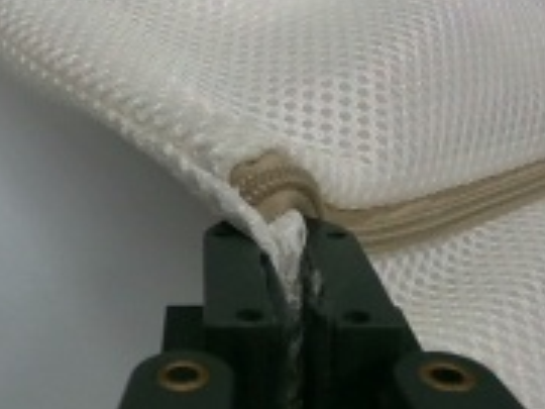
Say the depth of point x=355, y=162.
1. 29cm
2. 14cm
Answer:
2
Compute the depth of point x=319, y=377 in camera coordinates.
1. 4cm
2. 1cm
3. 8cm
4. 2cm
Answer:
3
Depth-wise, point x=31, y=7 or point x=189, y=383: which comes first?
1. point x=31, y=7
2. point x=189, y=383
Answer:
2
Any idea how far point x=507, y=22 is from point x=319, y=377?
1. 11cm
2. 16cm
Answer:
2
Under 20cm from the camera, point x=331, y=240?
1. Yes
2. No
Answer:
1
